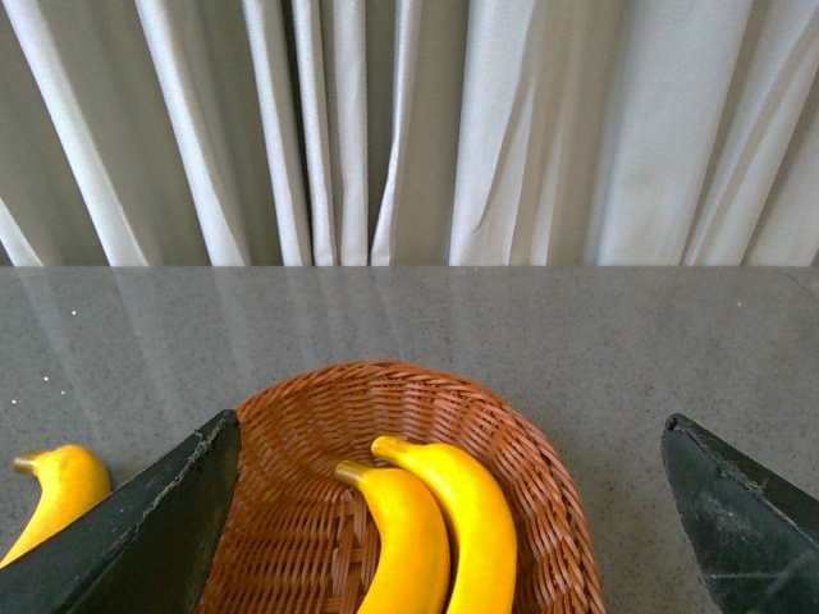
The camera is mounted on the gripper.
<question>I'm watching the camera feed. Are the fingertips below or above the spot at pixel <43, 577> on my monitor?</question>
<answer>above</answer>
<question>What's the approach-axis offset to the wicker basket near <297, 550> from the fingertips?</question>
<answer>around 0.122 meters</answer>
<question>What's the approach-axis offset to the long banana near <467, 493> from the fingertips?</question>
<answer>around 0.125 meters</answer>
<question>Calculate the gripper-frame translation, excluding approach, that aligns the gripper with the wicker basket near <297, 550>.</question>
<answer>left: 0.078 meters / down: 0.215 meters</answer>
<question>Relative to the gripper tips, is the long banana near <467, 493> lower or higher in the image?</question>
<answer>lower</answer>
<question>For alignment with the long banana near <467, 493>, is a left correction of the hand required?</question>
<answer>no</answer>
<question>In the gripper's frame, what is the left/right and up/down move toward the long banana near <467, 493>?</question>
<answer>right: 0.025 meters / down: 0.166 meters</answer>
